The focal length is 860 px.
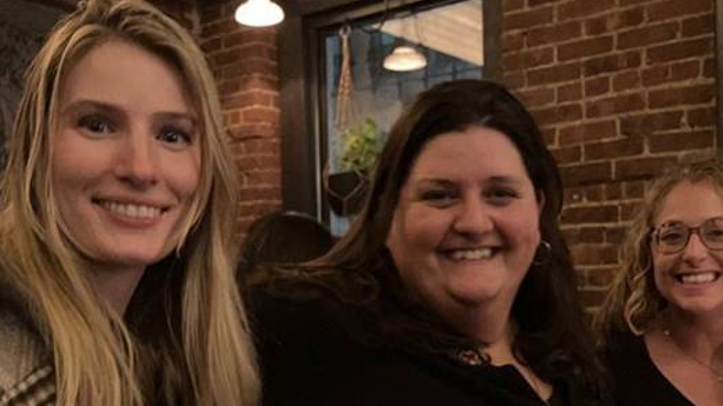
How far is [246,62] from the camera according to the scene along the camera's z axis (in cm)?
488

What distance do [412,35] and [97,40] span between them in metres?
3.50

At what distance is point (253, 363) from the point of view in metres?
1.38

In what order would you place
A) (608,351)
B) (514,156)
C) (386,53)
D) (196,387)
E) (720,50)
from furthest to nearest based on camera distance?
(386,53), (720,50), (608,351), (514,156), (196,387)

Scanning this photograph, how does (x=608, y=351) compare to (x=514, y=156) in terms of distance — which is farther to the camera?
(x=608, y=351)

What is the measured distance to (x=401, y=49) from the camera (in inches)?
180

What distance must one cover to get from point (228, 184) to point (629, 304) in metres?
1.31

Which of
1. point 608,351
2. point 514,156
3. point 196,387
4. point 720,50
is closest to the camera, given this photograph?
point 196,387

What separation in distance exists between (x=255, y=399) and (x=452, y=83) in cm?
66

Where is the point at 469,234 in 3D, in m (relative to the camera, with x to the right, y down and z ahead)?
(0.19, 0.05, 1.49)

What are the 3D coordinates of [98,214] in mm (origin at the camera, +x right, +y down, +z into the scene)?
(-349, 16, 1139)

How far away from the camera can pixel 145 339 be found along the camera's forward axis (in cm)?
130

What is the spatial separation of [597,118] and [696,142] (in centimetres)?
41

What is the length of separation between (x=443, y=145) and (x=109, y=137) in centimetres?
60

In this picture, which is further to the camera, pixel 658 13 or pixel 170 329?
pixel 658 13

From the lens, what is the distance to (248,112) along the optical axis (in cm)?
486

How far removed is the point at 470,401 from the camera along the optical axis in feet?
4.61

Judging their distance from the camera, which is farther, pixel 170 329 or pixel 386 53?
pixel 386 53

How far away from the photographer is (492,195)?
1527 millimetres

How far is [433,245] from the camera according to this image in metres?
1.51

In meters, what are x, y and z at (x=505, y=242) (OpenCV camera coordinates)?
(0.26, 0.07, 1.53)

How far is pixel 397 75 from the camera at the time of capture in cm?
460

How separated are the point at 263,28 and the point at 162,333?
3.77 m
